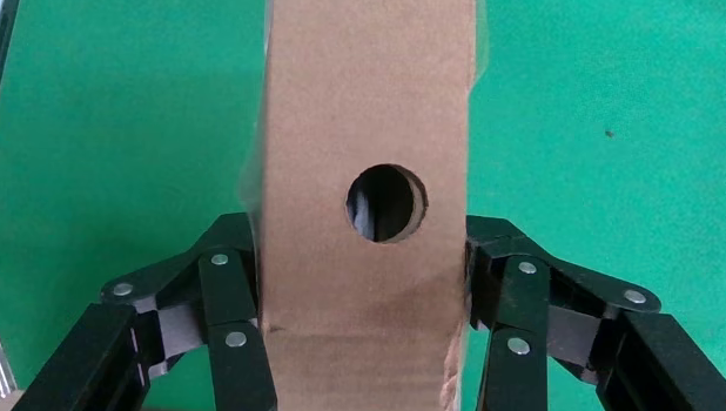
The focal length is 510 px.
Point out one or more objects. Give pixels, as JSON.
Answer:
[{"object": "box", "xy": [369, 72]}]

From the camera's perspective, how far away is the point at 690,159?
407 mm

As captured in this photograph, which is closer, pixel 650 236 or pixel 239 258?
pixel 239 258

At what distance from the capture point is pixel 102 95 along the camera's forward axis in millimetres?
335

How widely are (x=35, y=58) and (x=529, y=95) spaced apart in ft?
1.154

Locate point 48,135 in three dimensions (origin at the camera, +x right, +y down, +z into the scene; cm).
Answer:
(-21.4, -4.7, 33.0)

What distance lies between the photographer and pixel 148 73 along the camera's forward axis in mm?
339

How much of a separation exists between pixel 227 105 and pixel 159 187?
0.241ft

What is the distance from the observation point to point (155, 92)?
0.340 metres

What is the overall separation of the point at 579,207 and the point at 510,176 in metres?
0.058

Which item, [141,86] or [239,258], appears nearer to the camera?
[239,258]

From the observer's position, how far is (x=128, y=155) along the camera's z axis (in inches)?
13.31

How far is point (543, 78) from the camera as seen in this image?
0.389 m

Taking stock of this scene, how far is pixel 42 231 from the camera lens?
330 mm

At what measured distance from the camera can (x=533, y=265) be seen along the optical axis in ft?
0.397

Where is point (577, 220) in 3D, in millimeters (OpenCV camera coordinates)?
(158, 11, 393)

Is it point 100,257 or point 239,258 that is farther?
point 100,257

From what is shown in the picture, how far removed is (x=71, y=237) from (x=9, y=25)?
0.151 metres
